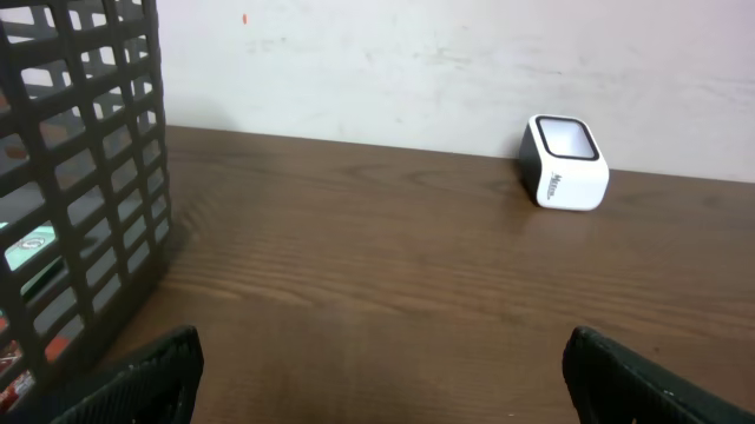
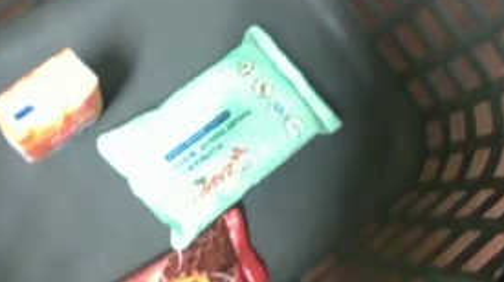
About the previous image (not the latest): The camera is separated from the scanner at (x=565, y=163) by 462 millimeters.
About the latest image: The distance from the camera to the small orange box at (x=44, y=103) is 308 millimeters.
